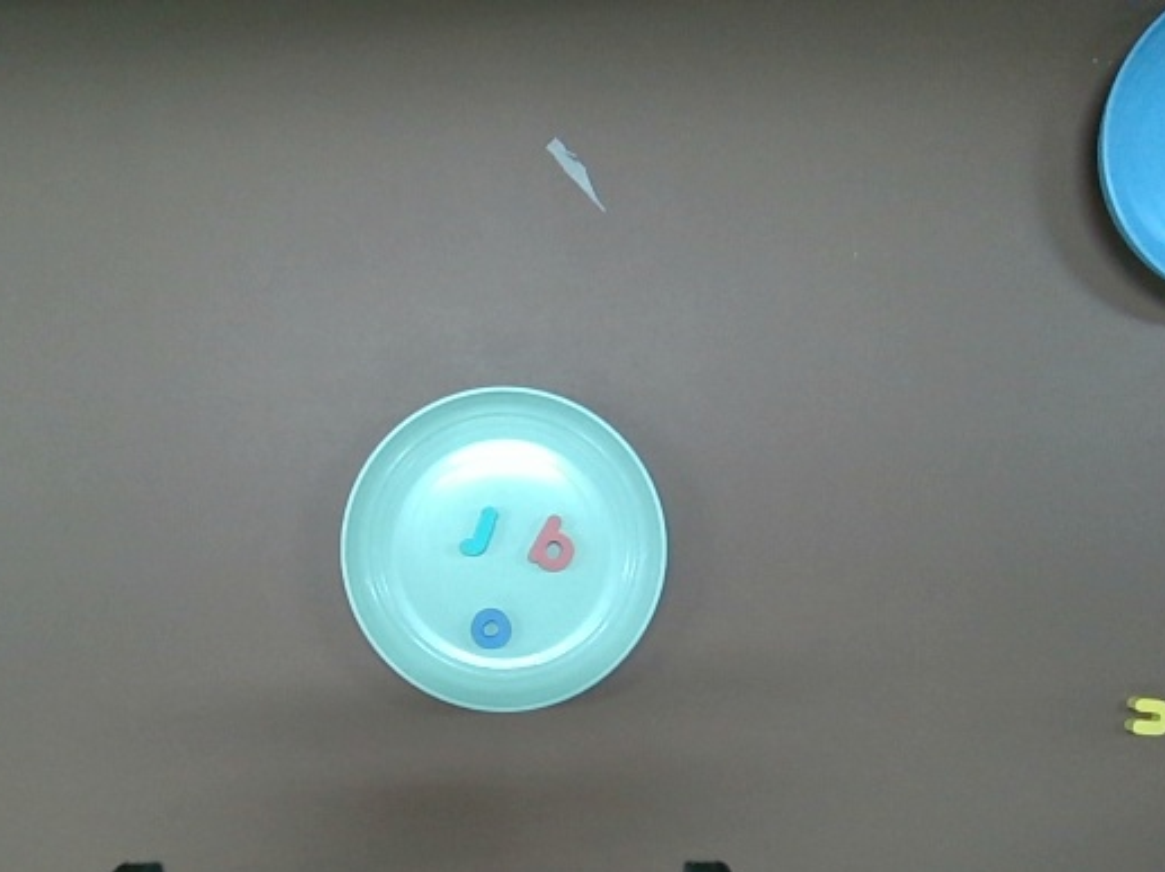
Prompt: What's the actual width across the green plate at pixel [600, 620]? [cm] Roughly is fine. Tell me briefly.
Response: The green plate at pixel [600, 620] is roughly 20 cm across.

